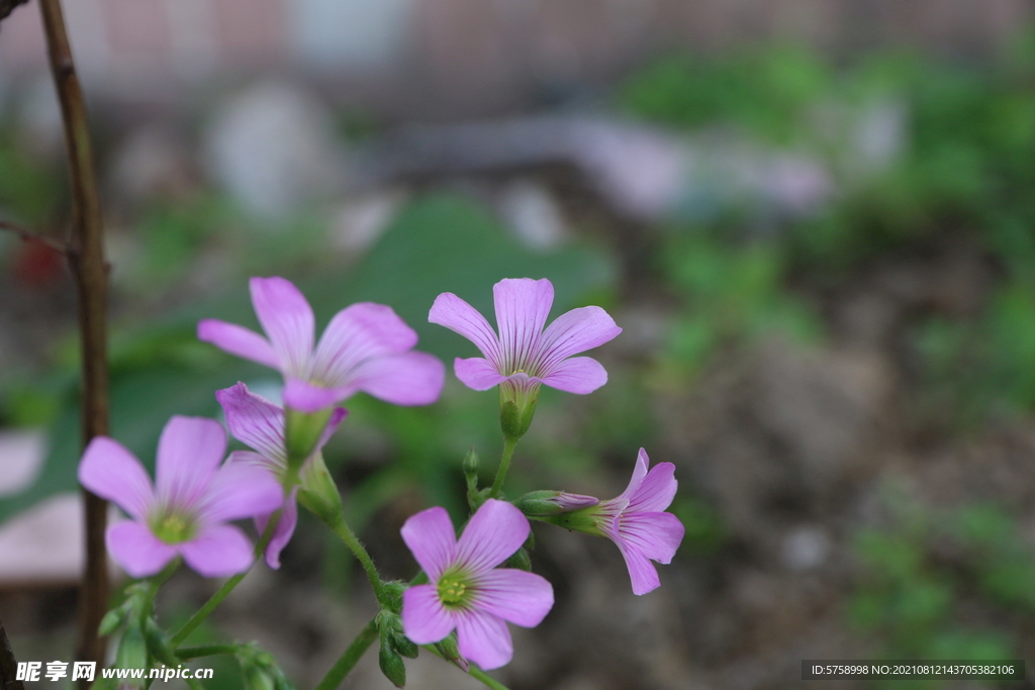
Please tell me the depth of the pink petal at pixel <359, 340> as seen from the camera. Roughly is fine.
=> 0.09 metres
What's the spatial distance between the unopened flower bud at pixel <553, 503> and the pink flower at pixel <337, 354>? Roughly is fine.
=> 0.02 metres
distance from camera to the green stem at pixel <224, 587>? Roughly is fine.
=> 0.10 metres
